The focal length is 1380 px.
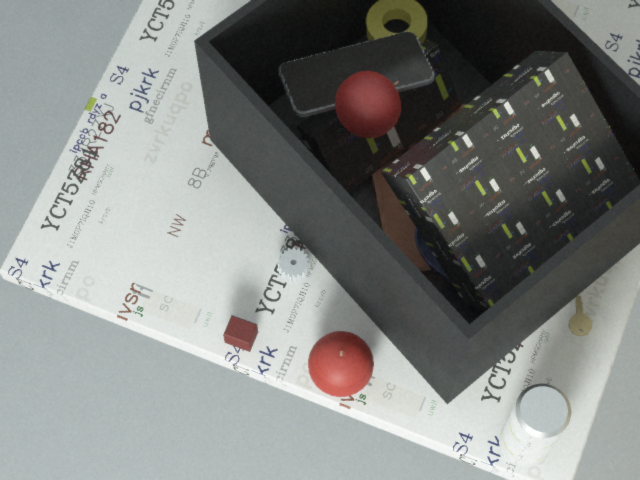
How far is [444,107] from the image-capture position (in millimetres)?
1531

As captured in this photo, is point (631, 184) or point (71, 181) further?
point (71, 181)

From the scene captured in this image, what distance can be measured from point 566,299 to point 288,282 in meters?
0.296

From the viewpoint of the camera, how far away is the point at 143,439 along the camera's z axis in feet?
7.513

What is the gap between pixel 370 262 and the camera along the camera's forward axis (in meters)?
1.336

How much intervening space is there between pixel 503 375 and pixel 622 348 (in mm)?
957

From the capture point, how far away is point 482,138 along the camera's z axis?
4.280 feet

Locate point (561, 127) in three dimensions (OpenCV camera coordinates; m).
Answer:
(0.234, -0.109, 1.334)

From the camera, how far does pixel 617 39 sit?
1603mm

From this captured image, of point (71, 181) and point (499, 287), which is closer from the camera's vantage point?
point (499, 287)

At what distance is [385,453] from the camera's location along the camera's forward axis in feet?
7.486

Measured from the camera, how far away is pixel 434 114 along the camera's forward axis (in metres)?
1.527

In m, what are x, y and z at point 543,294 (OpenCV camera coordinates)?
(0.215, 0.052, 1.327)

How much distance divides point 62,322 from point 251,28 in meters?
1.103

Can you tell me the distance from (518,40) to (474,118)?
0.180 metres

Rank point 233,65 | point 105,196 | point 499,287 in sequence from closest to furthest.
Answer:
point 499,287, point 233,65, point 105,196

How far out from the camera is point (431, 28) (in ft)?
5.265
